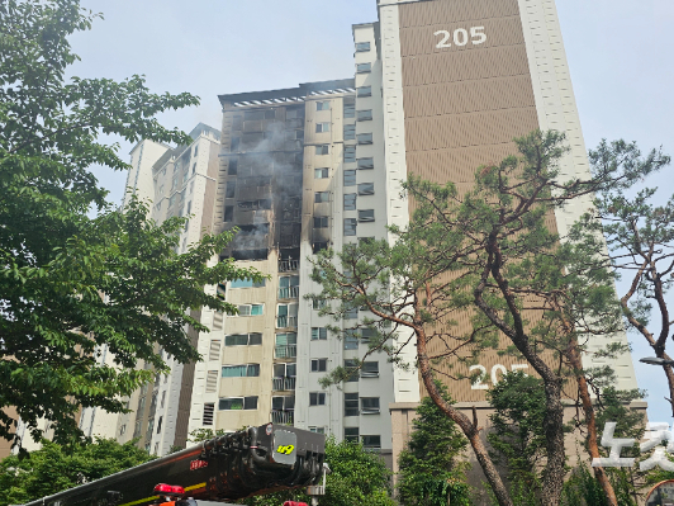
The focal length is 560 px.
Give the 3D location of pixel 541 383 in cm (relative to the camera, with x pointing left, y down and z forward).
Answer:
(-824, 525, 2253)

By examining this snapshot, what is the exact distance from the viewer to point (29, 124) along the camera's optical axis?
470 inches

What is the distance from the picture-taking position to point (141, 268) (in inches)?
470

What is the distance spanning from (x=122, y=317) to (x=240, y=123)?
1596 inches

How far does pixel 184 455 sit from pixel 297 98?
44304 millimetres

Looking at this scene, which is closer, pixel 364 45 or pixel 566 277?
pixel 566 277

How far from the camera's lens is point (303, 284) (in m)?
41.8

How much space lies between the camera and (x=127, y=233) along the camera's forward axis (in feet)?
41.2

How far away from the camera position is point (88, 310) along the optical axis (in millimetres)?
10324

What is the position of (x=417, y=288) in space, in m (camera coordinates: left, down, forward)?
(-2.70, 1.19, 18.76)

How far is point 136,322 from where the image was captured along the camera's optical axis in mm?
11831

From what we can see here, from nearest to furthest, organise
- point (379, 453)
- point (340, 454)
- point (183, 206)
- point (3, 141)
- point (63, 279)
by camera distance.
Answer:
point (63, 279), point (3, 141), point (340, 454), point (379, 453), point (183, 206)

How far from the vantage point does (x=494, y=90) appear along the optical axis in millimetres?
36537

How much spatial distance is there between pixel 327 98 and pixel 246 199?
38.3 feet

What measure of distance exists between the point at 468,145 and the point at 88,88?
87.3 ft

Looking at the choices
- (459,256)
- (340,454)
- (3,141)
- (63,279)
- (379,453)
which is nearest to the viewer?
(63,279)

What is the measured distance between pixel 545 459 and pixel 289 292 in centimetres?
2257

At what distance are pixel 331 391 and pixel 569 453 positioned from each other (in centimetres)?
1661

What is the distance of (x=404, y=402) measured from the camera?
92.1 ft

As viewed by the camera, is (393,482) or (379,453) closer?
(393,482)

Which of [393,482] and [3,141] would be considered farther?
[393,482]

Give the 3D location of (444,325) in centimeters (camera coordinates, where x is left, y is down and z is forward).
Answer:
(-581, 392, 3036)

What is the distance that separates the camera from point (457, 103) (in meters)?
36.6
